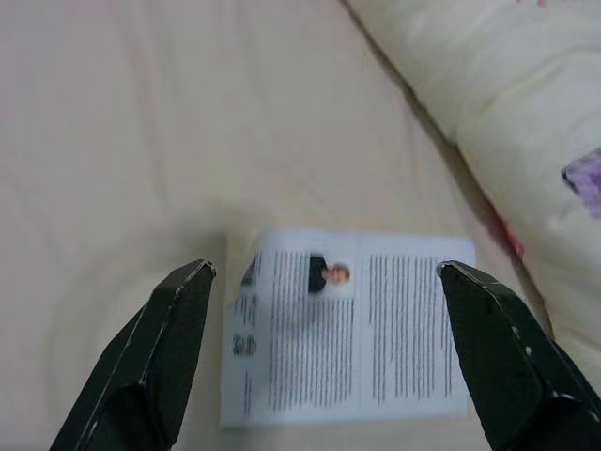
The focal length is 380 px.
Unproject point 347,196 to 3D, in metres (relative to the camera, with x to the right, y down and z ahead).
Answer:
(0.036, -0.023, 0.330)

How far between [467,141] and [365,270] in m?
0.15

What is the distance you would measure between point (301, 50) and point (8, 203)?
27.9 cm

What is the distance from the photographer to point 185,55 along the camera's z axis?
34.2cm

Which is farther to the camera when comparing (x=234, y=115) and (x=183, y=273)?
(x=234, y=115)

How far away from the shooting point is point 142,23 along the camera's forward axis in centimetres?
34.3

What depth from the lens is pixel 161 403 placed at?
0.07 metres

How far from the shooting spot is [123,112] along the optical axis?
0.32 m

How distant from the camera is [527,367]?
7.1 cm

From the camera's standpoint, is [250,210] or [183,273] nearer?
[183,273]

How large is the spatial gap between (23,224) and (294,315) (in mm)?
209

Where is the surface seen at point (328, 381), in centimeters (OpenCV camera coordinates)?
(1.7, 11.8, 28.5)

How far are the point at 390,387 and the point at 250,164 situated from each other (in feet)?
0.69

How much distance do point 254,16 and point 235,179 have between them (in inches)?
6.75

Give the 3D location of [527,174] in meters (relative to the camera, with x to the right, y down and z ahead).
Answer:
(0.178, -0.039, 0.308)

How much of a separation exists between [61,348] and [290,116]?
0.822 feet

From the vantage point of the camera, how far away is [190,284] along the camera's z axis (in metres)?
0.09

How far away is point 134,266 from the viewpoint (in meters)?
0.28

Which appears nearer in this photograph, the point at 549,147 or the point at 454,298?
the point at 454,298

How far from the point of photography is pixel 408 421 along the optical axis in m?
0.29

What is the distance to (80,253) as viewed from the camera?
27.8 cm
